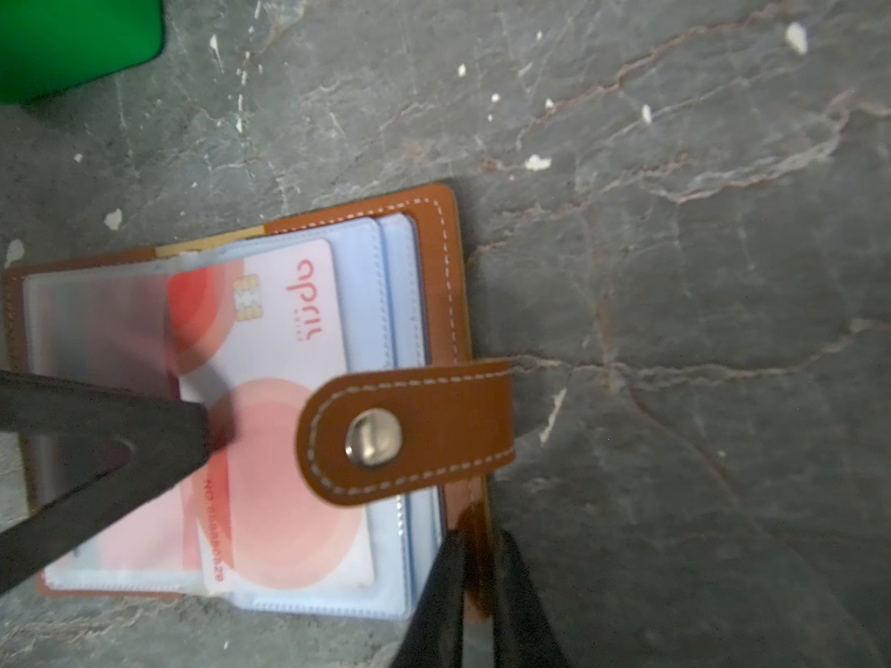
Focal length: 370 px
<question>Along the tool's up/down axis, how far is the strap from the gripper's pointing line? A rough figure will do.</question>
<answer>Up 0.04 m.</answer>
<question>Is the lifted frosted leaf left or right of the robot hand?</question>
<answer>Left.</answer>
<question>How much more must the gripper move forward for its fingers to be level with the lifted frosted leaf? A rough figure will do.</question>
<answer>Approx. 0.05 m.</answer>
